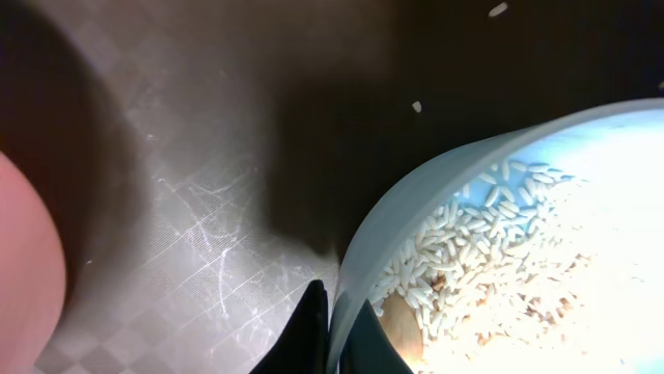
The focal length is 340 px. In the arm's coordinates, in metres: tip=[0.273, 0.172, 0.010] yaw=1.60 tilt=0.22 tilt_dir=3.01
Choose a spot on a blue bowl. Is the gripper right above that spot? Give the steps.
Blue bowl: pixel (591, 147)
Where the gripper would land: (327, 281)
Offset right in the image ≈ 0.069 m
Offset up in the image ≈ 0.045 m
Image right, in the arm's axes = (cos(yaw), sin(yaw)) = (cos(1.60), sin(1.60)) = (-0.029, 1.000)
Image up, in the arm's axes = (-sin(yaw), cos(yaw)) = (-1.000, -0.029)
Move = offset right * image right + offset up * image up = 0.069 * (-0.029, 1.000) + 0.045 * (-1.000, -0.029) = (-0.047, 0.068) m
Target = tip + move = (0.273, 0.172) + (-0.047, 0.068) = (0.226, 0.240) m
Distance to move = sqrt((-0.047)^2 + 0.068^2) = 0.083 m
Lined up (within 0.02 m)? 0.083 >= 0.02, so no
